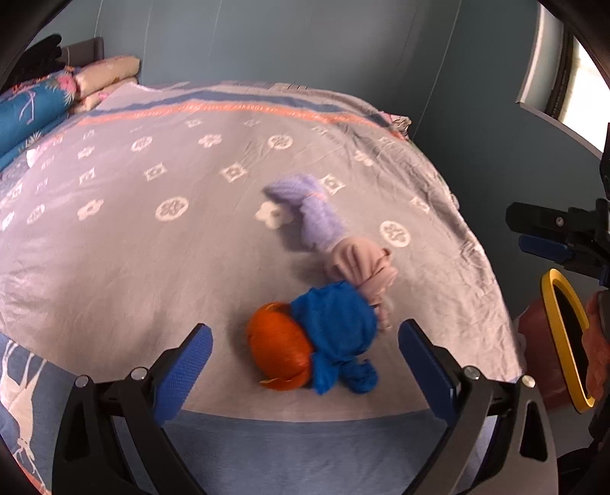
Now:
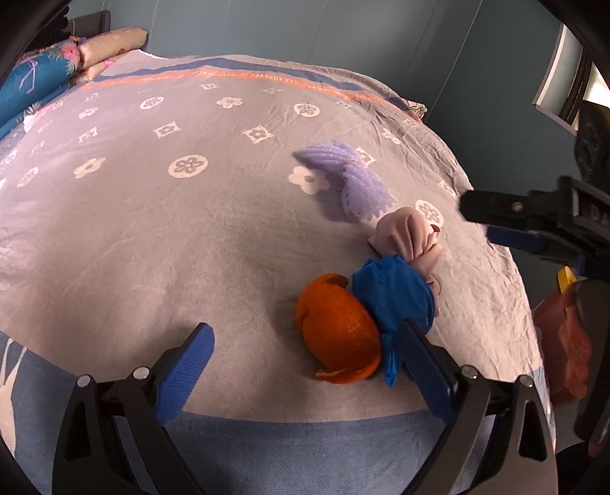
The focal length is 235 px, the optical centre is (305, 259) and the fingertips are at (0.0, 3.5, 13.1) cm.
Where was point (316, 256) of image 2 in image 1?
[273, 285]
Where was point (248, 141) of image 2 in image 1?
[224, 180]
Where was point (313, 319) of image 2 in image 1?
[256, 339]
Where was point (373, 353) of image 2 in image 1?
[302, 367]
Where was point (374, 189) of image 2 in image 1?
[326, 221]
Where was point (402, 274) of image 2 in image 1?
[338, 300]
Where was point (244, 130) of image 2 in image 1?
[222, 169]
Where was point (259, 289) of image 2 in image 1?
[222, 314]
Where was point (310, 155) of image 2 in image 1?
[276, 191]
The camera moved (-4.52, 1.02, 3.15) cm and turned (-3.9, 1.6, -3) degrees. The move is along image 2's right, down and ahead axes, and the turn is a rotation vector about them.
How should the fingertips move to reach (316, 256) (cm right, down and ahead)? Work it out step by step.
Same point in image 1: (273, 285)
Lens distortion: small
Without the rotation = (273, 285) rotated by (3.9, -1.6, 3) degrees = (266, 267)
Disparity in x = 266 - 316 = -50 px
Pixels from centre = 266 - 305 = -39 px
Depth = (focal length * move right - pixels from centre * move ahead) / disparity = (235 * (-4.52) - (-39) * 3.15) / (-50) = (-1062.2 - (-122.85)) / (-50) = -939.35 / (-50) = 18.8 cm
Right of the camera = (x - centre x) * depth / focal length = (316 - 305) * 18.8 / 235 = 0.9 cm
Down from the camera = (y - centre y) * depth / focal length = (256 - 259) * 18.8 / 235 = -0.2 cm
Offset = (right, down, depth) - fingertips = (0.9, -0.2, 18.8) - (0.0, 3.5, 13.1) = (0.9, -3.7, 5.7) cm
Between the fingers? no
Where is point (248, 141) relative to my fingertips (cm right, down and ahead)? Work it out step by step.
Same point in image 1: (224, 180)
Lens distortion: large, but it has little effect on this depth
Without the rotation = (224, 180) rotated by (3.9, -1.6, 3) degrees = (219, 156)
Disparity in x = 219 - 248 = -29 px
Pixels from centre = 219 - 305 = -86 px
Depth = (focal length * move right - pixels from centre * move ahead) / disparity = (235 * (-4.52) - (-86) * 3.15) / (-29) = (-1062.2 - (-270.9)) / (-29) = -791.3 / (-29) = 27.3 cm
Right of the camera ~ -7.4 cm
Down from the camera ~ -15.5 cm
Offset = (right, down, depth) - fingertips = (-7.4, -15.5, 27.3) - (0.0, 3.5, 13.1) = (-7.4, -19.0, 14.2) cm
Between the fingers? no
